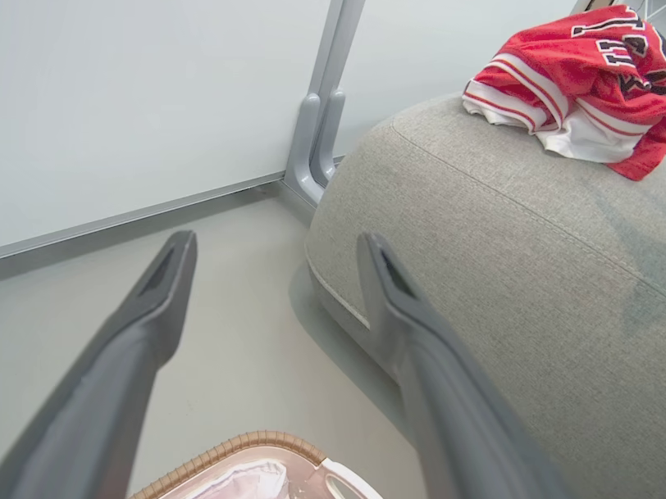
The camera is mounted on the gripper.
Distance between the grey metal post at pixel (318, 137) and the spot at (76, 177) please
Measure in cm. A rough figure will do. Answer in JSON.
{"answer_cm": 46}
which is deeper the grey metal post at pixel (318, 137) or the spot at (83, 11)
Answer in JSON.
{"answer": "grey metal post at pixel (318, 137)"}
What's the length of the vector from the spot at (540, 358) to the spot at (623, 223)? Measure in cm. A rough figure will do. Answer in JSON.
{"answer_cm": 13}
Depth estimate for the spot at (291, 395), please. Measure in cm. A rough figure will do. Answer in JSON.
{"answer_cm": 53}
